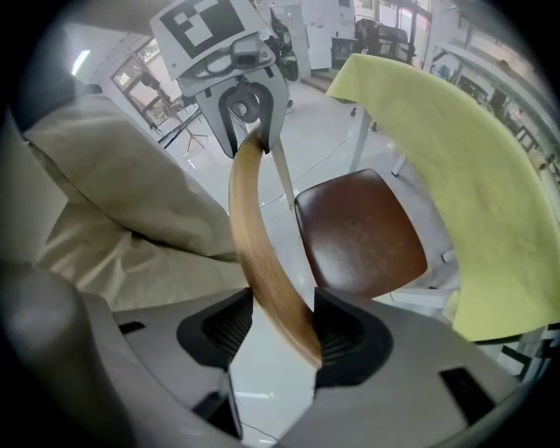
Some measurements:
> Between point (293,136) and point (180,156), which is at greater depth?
point (180,156)
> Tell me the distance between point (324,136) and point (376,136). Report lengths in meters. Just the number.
0.56
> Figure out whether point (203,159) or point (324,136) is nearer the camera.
point (324,136)
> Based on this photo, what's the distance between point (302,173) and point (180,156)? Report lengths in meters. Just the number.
2.17
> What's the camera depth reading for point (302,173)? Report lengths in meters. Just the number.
1.06
